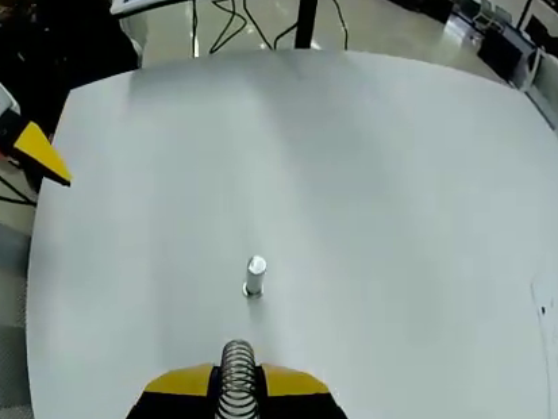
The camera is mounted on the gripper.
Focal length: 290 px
> What's the distance between the pin seen at <254, 275> and point <26, 264>, in centimetres? Roughly is fine.
24 cm.
> Tell me which of point <273, 72> and the pin seen at <254, 275> sits nearer to the lens.
The pin seen at <254, 275>.
> which one closer to camera, point <77, 181> or point <466, 200>?
Point <77, 181>.
> Say the depth of point <322, 245>. [centimetres] Roughly is fine.
25 cm.
> Give me the range from the camera to point <118, 284>. [centimetres] Roughly is fine.
20 cm.
> Does the camera see point <161, 388> from a shorter distance than point <26, 264>?
Yep.
